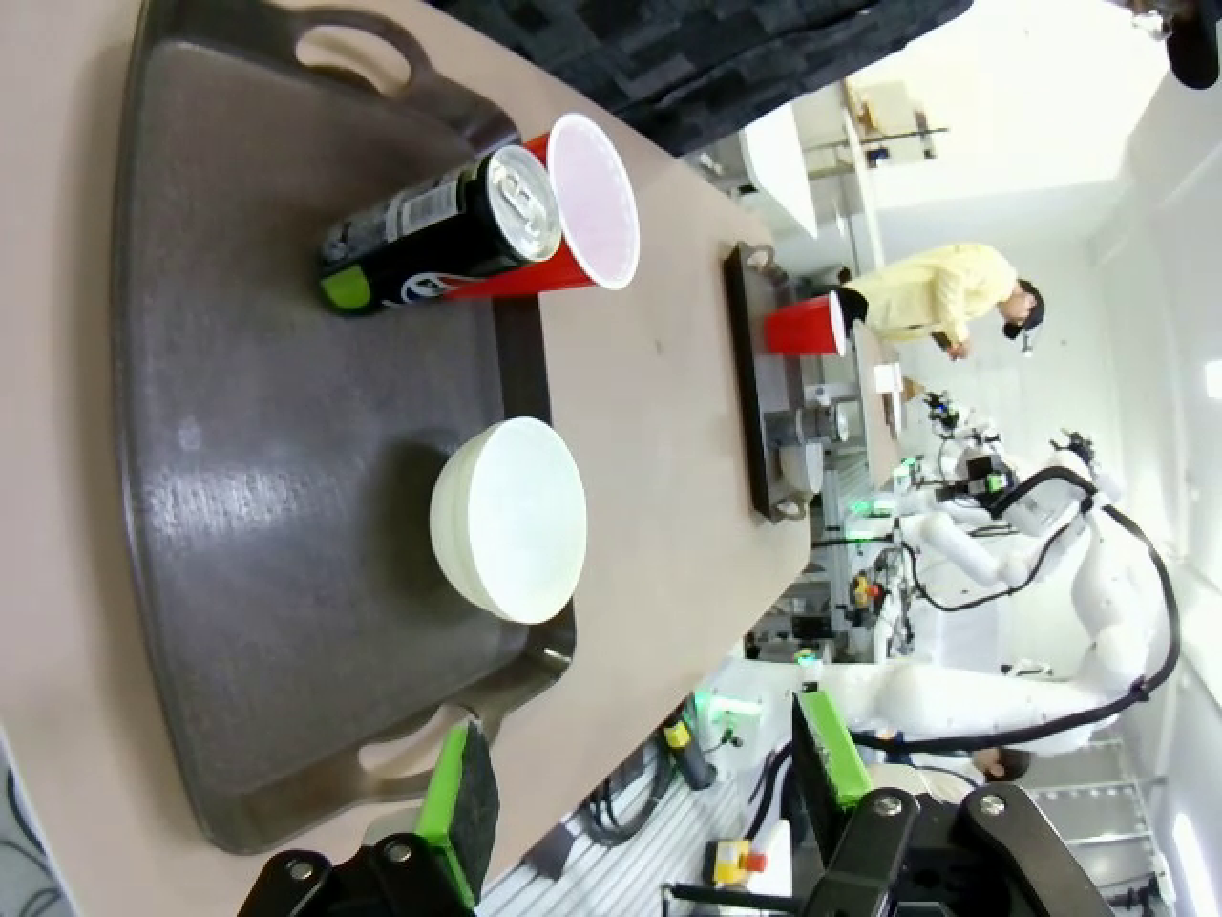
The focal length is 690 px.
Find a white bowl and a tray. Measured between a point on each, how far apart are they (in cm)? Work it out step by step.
White bowl: at (506, 511), depth ≈ 36.8 cm
Tray: at (291, 430), depth ≈ 31.3 cm
Gap in the image plane ≈ 10.8 cm
Depth gap = 36.8 - 31.3 = 5.5 cm
Straight-line distance = √(gap in the image plane² + depth gap²) = √(10.8² + 5.5²) = 12.1 cm
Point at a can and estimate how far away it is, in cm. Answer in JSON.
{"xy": [482, 220], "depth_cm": 26.7}
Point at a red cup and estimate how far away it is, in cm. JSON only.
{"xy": [804, 329], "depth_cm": 91.4}
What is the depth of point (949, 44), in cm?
285.1
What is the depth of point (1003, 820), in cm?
8.4
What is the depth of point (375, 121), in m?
0.361
